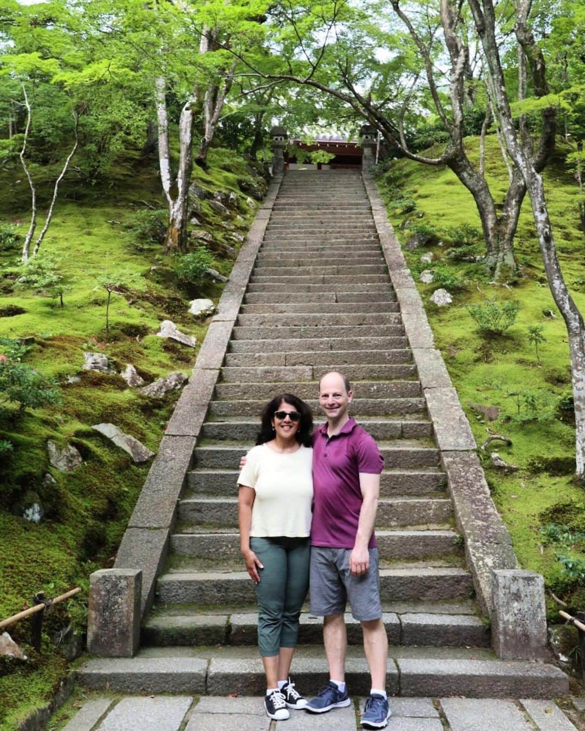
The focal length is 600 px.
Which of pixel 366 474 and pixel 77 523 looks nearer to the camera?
pixel 366 474

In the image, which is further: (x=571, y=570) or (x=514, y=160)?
(x=514, y=160)

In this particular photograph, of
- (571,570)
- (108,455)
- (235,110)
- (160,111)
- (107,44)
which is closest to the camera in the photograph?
(571,570)

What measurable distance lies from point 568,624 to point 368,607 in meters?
1.75

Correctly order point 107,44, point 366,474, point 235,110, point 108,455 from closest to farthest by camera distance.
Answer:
point 366,474 → point 108,455 → point 107,44 → point 235,110

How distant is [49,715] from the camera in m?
3.37

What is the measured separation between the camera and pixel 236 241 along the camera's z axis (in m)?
12.1

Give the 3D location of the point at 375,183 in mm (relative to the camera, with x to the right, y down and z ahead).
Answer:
(2437, -5361, 17766)

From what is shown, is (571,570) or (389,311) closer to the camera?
(571,570)

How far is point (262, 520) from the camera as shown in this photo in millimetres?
3412

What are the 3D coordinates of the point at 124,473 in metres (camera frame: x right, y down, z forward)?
(-1.56, 1.00, 5.60)

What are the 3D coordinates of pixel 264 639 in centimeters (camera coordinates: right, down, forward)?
(-16, 154, 338)

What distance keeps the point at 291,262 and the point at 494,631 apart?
7937 millimetres

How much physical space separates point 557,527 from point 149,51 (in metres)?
8.35

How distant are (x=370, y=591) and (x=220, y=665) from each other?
1227 millimetres

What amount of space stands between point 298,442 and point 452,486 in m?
2.42

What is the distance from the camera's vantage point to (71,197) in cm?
1285

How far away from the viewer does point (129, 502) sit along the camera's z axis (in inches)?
212

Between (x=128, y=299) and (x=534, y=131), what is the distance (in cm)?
1261

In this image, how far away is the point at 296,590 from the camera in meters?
3.44

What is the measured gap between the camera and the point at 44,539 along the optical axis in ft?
14.3

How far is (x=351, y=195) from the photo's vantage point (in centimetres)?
1630

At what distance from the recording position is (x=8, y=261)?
9484mm
